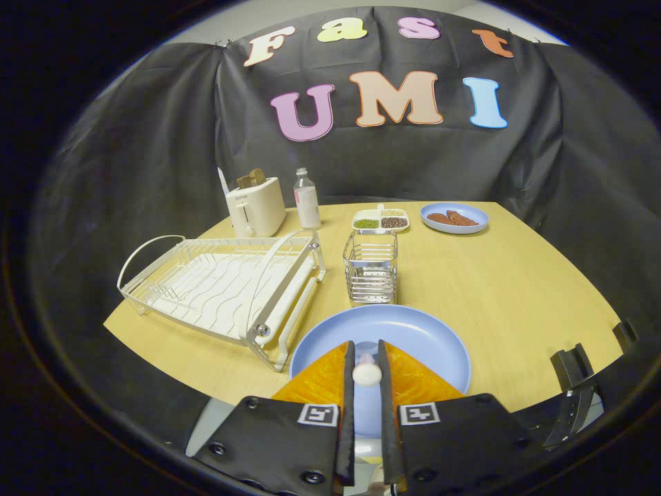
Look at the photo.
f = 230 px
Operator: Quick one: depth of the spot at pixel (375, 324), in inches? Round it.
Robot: 12 in
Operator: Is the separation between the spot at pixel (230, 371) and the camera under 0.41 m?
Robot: yep
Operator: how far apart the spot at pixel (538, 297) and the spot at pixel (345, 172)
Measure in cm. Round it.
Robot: 84 cm
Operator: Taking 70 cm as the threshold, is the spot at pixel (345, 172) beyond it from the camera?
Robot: yep
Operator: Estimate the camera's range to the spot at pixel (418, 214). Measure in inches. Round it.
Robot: 25 in
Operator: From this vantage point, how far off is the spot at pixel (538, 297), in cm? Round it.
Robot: 26 cm
